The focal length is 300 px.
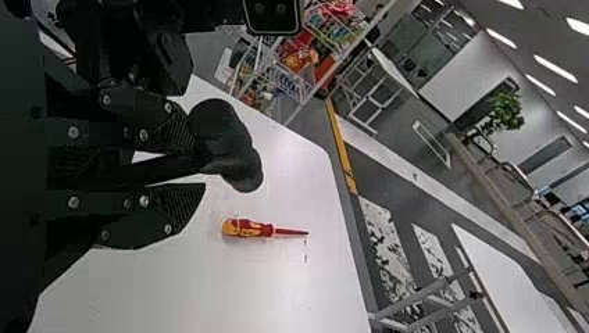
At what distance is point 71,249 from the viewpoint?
0.12m

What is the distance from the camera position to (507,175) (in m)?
7.16

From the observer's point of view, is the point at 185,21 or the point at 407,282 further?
the point at 407,282

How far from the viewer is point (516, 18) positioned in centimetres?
575.9

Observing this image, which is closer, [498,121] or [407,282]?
[407,282]

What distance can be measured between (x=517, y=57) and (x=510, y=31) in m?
0.67

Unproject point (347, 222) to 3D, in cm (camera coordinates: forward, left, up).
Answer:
(221.4, -35.7, -42.2)

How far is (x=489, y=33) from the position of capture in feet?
21.35

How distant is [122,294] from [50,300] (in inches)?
2.60

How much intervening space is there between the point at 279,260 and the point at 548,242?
23.771ft

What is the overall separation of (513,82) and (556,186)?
2.75 metres

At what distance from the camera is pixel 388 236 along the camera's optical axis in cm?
244.7

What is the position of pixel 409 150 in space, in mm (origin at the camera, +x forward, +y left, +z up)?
(4620, -1683, 225)

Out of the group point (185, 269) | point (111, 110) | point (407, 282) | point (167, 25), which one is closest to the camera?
point (111, 110)

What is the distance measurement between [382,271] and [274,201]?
5.549 feet

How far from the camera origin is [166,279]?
391mm

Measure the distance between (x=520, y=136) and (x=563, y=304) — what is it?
4223 millimetres

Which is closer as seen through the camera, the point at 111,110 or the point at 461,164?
the point at 111,110

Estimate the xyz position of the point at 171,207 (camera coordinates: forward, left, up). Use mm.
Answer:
(153, 65, -21)

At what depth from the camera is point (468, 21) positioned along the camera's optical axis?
6.34 m

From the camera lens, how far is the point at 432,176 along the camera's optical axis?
14.689 ft

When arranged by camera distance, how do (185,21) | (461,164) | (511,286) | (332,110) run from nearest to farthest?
(185,21) → (511,286) → (332,110) → (461,164)

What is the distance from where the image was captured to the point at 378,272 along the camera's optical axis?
79.96 inches
